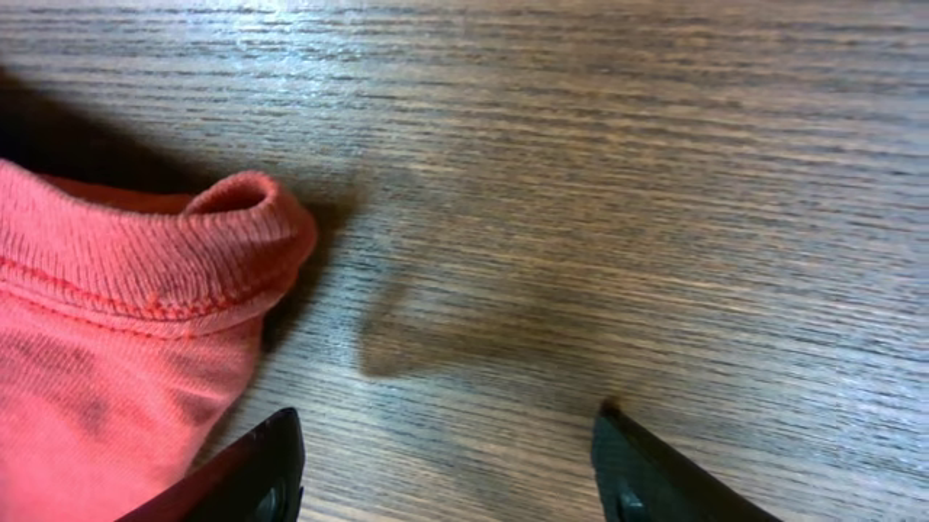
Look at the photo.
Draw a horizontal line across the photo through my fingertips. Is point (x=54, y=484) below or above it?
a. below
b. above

a.

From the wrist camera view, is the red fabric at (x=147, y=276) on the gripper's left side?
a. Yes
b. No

a.

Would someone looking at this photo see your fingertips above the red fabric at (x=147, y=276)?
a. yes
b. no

b.

